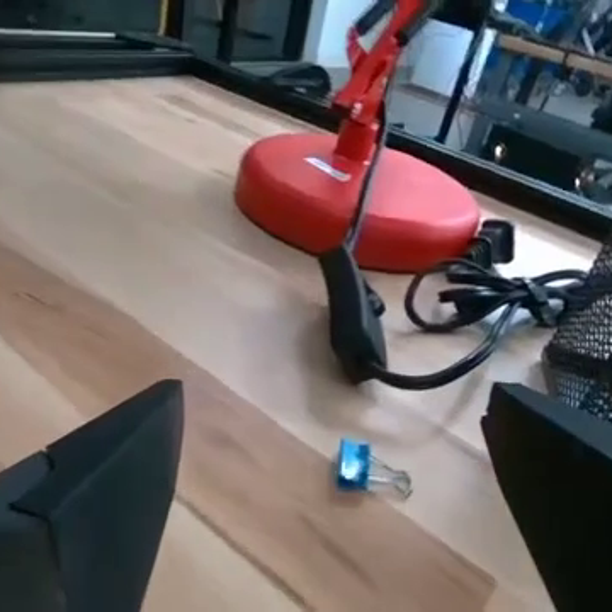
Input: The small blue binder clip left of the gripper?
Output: no
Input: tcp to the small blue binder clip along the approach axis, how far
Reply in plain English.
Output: Approx. 42mm.
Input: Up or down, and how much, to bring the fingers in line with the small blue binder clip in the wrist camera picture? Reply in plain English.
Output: Roughly 50mm down.
